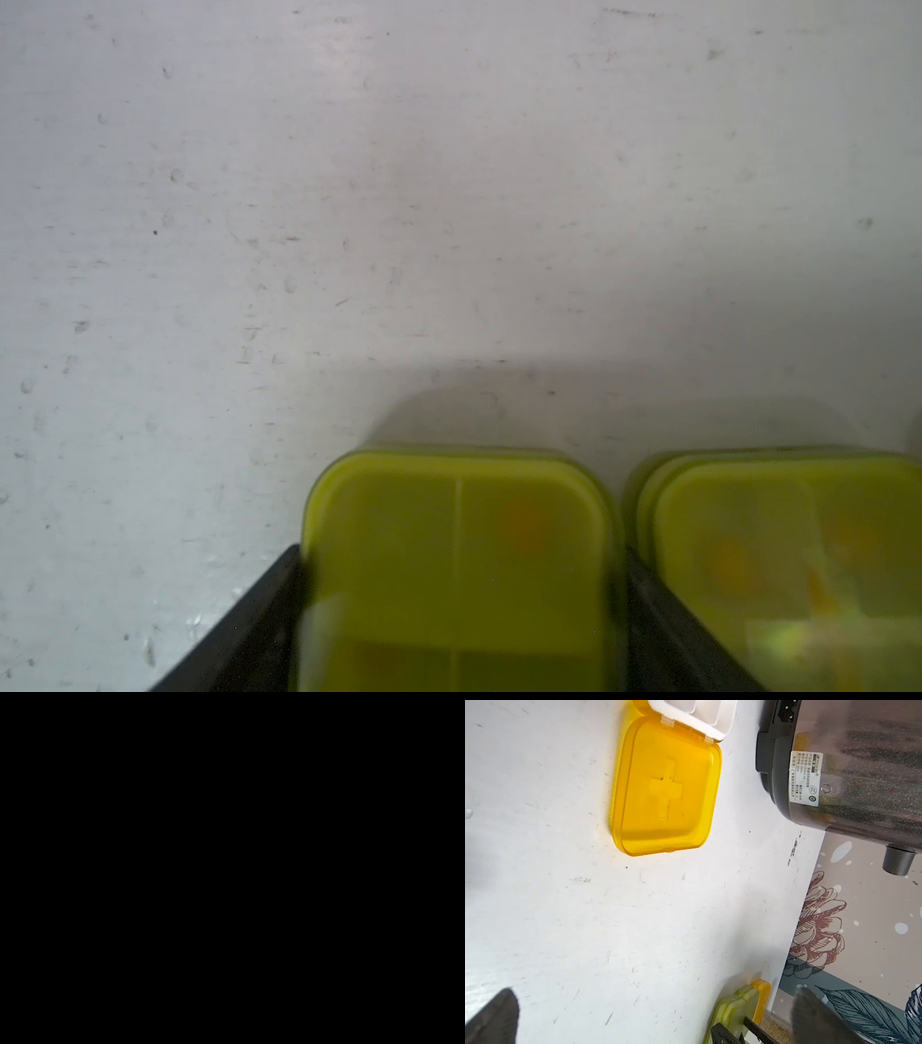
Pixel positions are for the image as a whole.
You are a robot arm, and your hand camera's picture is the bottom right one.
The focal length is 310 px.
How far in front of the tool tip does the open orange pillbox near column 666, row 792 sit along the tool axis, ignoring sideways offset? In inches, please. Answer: That'd be 4.9 in.
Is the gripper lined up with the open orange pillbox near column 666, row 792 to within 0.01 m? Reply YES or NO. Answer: NO.
